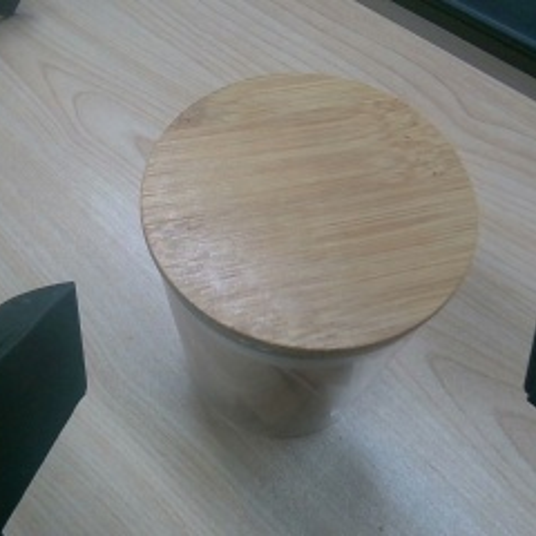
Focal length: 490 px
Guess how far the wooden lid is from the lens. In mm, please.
roughly 95 mm
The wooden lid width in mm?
roughly 65 mm
